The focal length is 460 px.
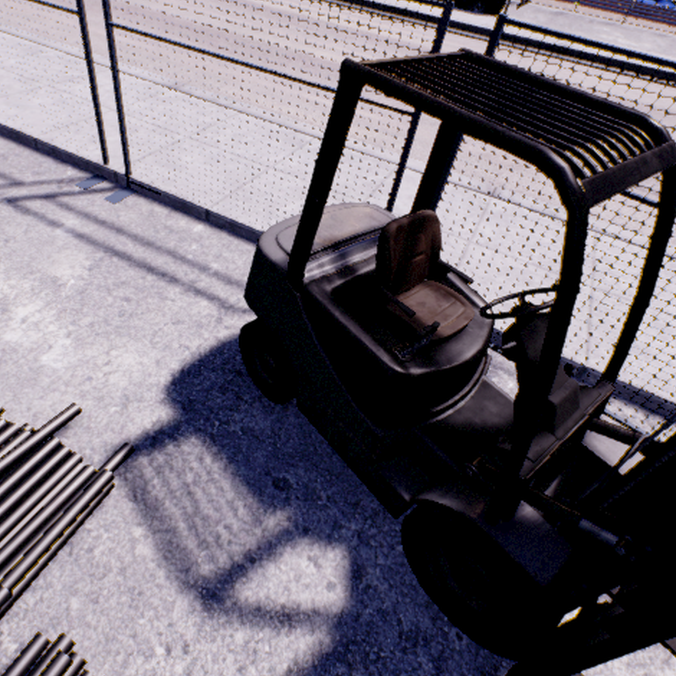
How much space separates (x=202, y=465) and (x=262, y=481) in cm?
39

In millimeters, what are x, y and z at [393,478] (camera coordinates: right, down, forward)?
(284, 745, 2542)

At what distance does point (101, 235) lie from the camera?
4.22 meters

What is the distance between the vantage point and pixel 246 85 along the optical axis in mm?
8174

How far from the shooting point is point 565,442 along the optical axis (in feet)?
7.21

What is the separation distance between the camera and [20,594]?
2.13 m

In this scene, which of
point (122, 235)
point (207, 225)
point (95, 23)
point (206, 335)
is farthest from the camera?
point (95, 23)

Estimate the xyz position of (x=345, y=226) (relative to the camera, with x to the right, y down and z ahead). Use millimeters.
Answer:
(40, -702, 2865)

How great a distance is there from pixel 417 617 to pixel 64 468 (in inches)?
82.6

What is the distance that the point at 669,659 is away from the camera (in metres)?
2.67

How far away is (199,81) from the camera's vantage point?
795 centimetres

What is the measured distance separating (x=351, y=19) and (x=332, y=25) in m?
1.37

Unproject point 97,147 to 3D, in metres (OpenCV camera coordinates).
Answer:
(-2.86, -2.26, 5.10)

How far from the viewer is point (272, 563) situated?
8.37 feet

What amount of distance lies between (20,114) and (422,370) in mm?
6143

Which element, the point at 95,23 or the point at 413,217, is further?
the point at 95,23

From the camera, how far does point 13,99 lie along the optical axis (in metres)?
5.61

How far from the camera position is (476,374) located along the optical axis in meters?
2.83

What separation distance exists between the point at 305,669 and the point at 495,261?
12.9ft

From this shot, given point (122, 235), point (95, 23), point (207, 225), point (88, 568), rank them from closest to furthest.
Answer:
point (88, 568) < point (122, 235) < point (207, 225) < point (95, 23)

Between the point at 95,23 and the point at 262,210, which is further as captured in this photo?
the point at 95,23

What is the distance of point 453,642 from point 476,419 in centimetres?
113
